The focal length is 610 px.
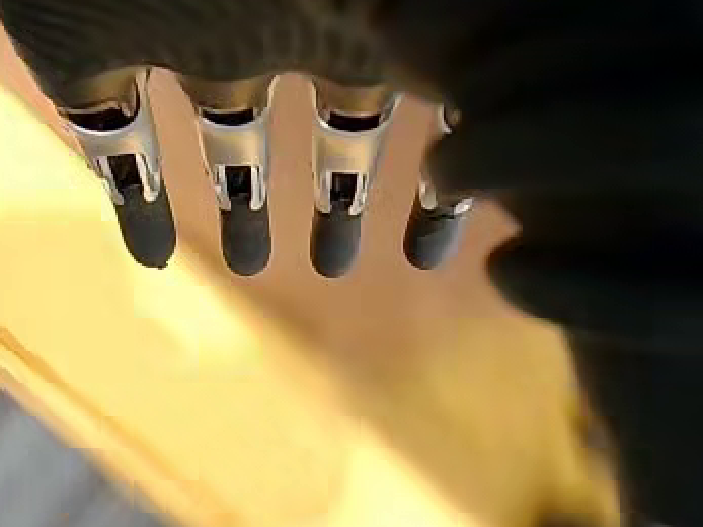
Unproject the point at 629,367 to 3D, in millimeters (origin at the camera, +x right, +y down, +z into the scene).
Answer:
(26, 10, 60)

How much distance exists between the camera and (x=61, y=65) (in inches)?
3.43

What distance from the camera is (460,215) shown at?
0.476 feet

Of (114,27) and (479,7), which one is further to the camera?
(114,27)

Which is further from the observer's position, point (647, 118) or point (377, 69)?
point (377, 69)

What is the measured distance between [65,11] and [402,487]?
1.508 feet

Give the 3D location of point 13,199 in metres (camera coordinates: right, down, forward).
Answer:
(-0.210, -0.040, 0.374)

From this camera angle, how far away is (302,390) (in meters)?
0.453

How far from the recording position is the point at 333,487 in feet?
1.441

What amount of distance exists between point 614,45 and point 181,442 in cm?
37.7

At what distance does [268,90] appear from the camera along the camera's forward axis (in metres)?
0.125

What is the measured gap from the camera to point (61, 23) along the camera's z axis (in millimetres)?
79

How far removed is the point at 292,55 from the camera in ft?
0.266

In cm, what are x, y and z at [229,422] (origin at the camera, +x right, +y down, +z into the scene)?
(-8.3, 11.0, 40.7)

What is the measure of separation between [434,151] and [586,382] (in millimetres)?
30

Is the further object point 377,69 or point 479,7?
point 377,69

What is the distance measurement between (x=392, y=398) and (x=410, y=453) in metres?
0.048

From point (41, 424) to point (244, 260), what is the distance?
0.441 m

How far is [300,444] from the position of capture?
0.435 m

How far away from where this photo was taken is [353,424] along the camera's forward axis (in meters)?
0.470

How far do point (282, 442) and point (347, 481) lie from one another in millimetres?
64
